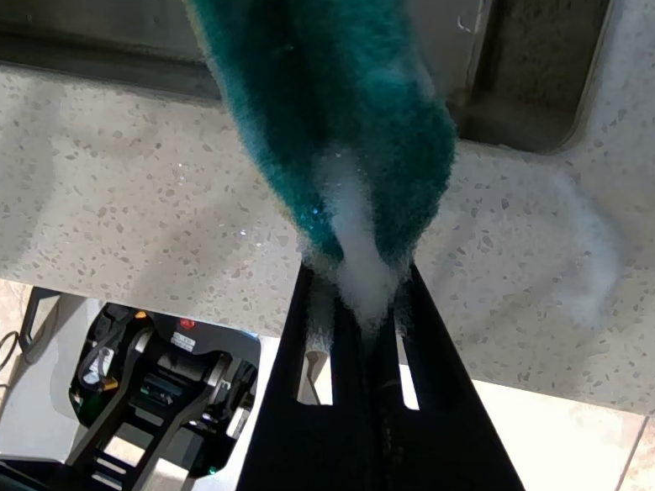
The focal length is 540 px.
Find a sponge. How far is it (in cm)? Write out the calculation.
Position in the image: (335, 104)
Opposite edges: (250, 157), (434, 88)
Span in pixels = √((434 - 250)² + (157 - 88)²) = 197 px
Actual span ≈ 3.2 cm
Depth = focal length · actual span / span in pixels = 540 · 3.2 / 197 = 8.8 cm
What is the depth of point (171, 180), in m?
0.244
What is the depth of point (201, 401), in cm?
104.5
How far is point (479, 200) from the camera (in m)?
0.227
